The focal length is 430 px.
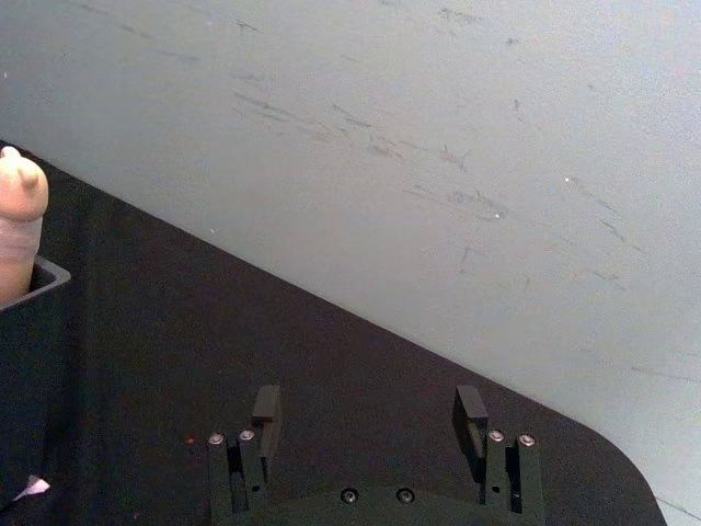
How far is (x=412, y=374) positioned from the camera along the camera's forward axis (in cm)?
39.5

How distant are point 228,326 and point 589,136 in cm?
33.4

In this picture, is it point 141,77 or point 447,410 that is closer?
point 447,410

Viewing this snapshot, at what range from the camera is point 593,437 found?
1.332ft

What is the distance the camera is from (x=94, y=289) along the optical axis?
0.346 m

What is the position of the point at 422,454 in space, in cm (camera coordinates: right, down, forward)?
(5.6, 14.4, 32.4)

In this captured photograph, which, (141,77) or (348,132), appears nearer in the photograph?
(348,132)

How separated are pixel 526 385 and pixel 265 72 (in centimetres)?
39.6

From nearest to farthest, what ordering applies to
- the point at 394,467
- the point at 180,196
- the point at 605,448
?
the point at 394,467
the point at 605,448
the point at 180,196

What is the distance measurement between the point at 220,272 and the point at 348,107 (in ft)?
0.653

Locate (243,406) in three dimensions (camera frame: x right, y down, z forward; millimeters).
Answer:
(-74, 101, 305)

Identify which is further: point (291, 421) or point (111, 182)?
point (111, 182)

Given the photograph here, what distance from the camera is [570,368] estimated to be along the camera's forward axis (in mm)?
414

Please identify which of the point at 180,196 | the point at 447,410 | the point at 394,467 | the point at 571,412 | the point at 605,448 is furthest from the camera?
the point at 180,196

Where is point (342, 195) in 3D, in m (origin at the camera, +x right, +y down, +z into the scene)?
(-0.006, -0.065, 0.418)

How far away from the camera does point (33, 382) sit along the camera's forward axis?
6.89 inches

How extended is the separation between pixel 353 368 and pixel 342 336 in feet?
0.133

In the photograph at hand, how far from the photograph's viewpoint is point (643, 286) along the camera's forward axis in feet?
1.211

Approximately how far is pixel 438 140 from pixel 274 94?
0.521ft

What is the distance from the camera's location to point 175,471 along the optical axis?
0.250 metres

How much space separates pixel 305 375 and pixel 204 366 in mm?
79

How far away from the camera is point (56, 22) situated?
43.9 centimetres

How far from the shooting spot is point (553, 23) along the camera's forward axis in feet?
1.057
